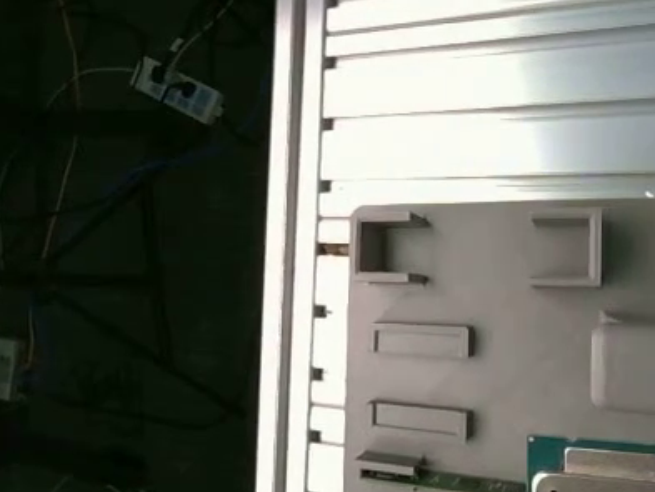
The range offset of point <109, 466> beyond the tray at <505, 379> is 97.3 centimetres.
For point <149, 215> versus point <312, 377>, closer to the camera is point <312, 377>.
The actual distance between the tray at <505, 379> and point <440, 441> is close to 4.7 centimetres.
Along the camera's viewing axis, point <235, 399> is 123.0 centimetres out.
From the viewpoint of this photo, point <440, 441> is 35.0 centimetres away.
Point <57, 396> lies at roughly 137.1 centimetres from the camera.
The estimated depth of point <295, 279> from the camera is 38.9 centimetres.
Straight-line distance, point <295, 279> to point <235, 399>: 89.7 centimetres.
